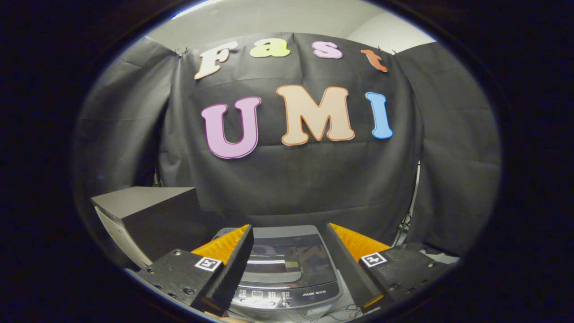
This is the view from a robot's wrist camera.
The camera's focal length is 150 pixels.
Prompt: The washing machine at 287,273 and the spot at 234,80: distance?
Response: 0.912 metres.

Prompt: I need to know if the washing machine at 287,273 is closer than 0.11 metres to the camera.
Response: No.

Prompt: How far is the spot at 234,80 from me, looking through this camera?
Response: 0.581 metres.

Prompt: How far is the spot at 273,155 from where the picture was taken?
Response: 0.630 metres.

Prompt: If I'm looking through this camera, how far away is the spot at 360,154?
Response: 0.646 metres.

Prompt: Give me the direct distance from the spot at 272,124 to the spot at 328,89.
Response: 0.336 metres.

